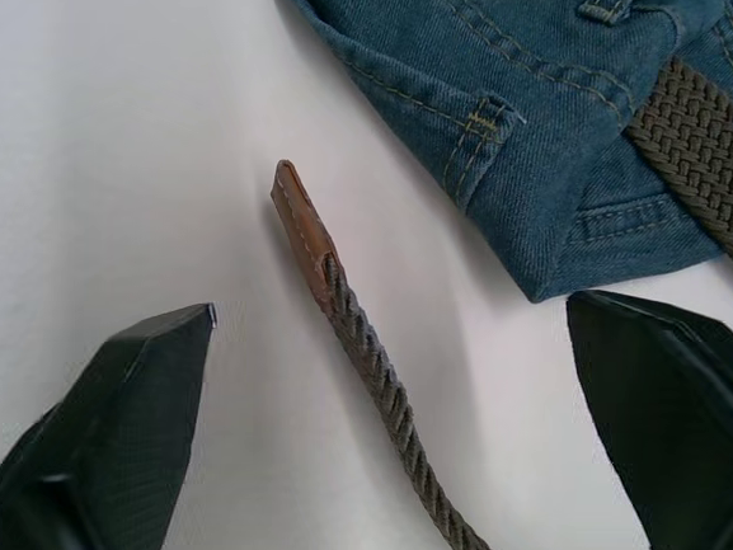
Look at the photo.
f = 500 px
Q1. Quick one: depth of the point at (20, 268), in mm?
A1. 138 millimeters.

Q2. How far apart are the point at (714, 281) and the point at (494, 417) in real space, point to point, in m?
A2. 0.097 meters.

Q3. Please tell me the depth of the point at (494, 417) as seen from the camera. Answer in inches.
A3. 5.7 inches.

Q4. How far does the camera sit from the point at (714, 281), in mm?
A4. 171 millimeters.

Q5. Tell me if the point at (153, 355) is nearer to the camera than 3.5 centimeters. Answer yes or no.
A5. No.

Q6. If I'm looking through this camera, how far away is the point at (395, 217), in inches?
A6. 6.3 inches.

